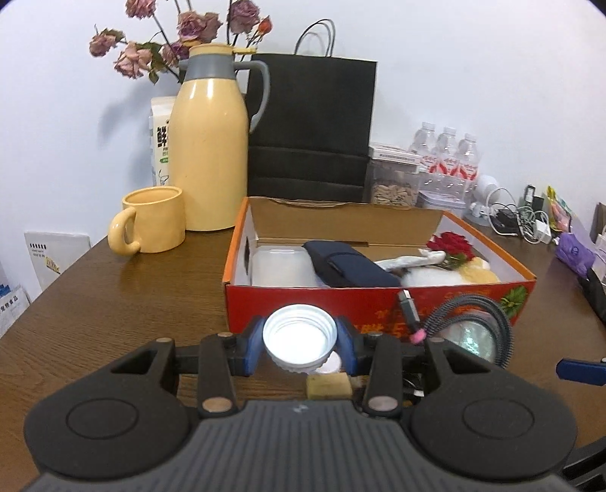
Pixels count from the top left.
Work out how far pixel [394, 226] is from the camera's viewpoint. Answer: The camera sees pixel [394, 226] at a depth of 438 mm.
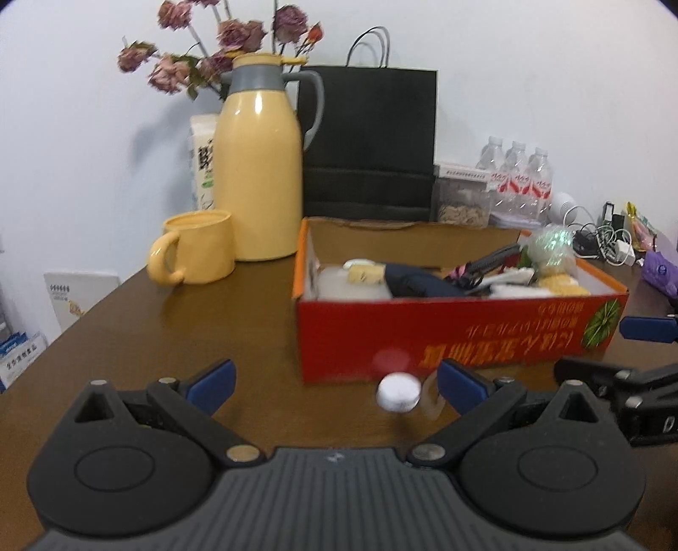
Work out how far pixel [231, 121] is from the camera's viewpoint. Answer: The camera sees pixel [231, 121] at a depth of 383 mm.
